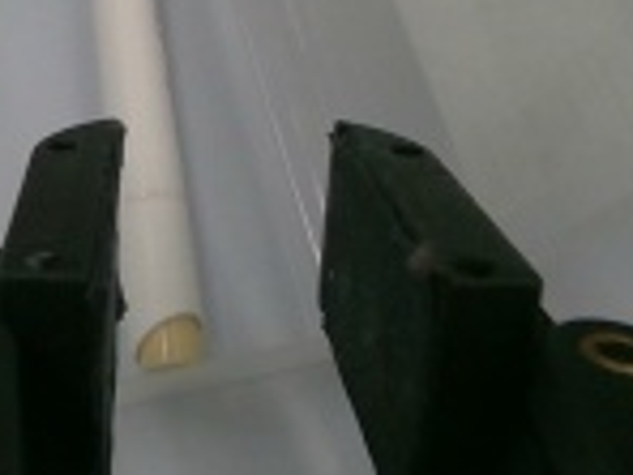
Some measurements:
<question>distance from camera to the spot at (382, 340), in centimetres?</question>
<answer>8.4 cm</answer>
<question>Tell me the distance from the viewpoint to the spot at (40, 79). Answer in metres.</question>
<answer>0.175 m</answer>
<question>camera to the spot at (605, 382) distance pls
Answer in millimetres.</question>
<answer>71 mm</answer>
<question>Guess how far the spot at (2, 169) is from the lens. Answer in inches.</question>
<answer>6.6 in</answer>
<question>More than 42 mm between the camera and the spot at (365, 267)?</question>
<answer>yes</answer>
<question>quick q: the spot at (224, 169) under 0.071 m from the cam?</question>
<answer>no</answer>
